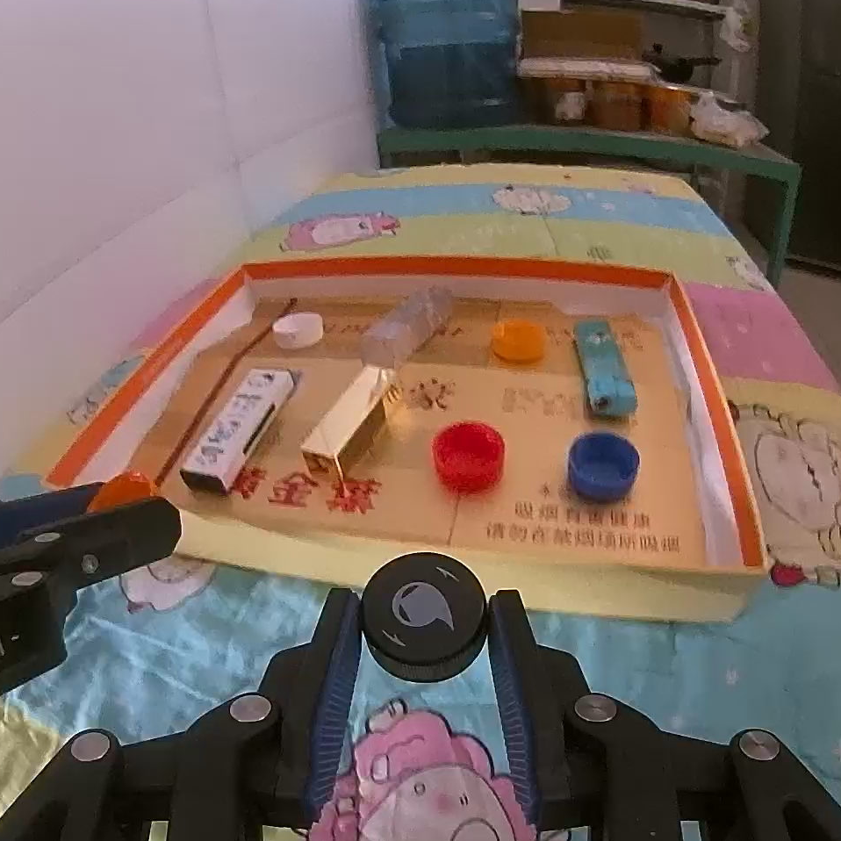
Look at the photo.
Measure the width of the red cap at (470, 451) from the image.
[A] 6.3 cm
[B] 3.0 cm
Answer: [B] 3.0 cm
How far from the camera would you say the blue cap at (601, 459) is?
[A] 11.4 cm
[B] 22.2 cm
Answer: [B] 22.2 cm
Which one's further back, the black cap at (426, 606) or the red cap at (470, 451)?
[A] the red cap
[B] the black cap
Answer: [A] the red cap
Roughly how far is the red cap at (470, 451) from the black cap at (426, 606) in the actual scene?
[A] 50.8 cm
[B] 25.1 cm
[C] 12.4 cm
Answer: [C] 12.4 cm
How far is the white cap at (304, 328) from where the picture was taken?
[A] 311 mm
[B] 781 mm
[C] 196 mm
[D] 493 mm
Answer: [A] 311 mm
